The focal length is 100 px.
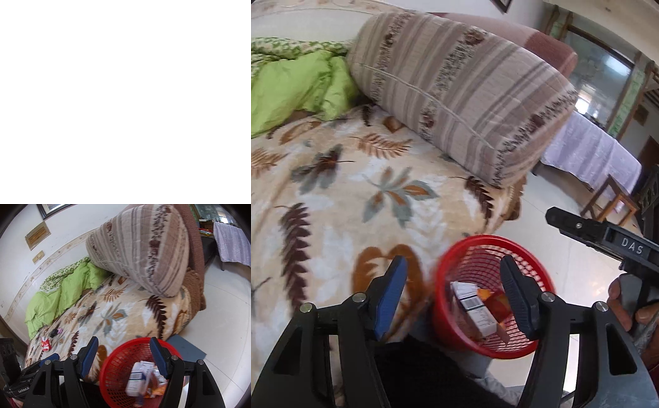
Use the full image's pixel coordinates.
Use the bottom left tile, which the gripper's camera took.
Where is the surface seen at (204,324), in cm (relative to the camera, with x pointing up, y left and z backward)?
(-9.2, -61.1, -53.8)

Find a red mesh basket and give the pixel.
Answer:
(114, 373)

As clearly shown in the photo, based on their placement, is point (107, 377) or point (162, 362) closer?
point (162, 362)

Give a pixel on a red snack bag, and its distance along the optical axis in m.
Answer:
(45, 343), 0.422 m

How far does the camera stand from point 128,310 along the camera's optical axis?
370 millimetres

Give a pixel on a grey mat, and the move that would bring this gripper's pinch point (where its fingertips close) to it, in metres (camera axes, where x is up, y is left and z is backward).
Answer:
[188, 348], offset (-0.114, -0.267, -0.184)

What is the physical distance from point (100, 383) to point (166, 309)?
30.6cm

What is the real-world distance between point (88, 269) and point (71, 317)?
47.2 centimetres

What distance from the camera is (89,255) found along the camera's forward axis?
673 mm

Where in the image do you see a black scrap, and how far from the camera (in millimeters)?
(54, 332), 492 millimeters

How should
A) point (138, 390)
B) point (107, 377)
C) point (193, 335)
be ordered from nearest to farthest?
point (138, 390) → point (107, 377) → point (193, 335)

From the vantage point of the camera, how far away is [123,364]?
27.2 centimetres

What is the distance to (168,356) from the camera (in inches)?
3.04

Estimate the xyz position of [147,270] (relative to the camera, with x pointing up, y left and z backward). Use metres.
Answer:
(0.120, -0.069, -0.254)

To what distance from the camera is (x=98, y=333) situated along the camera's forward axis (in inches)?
13.86

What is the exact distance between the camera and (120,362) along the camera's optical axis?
0.264 metres

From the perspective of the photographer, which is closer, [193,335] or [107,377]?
[107,377]

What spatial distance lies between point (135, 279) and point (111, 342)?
10.78 inches

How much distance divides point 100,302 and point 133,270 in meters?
0.287

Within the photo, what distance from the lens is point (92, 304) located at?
0.582 metres

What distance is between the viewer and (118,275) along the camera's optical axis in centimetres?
74.2

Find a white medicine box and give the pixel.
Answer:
[138, 378]
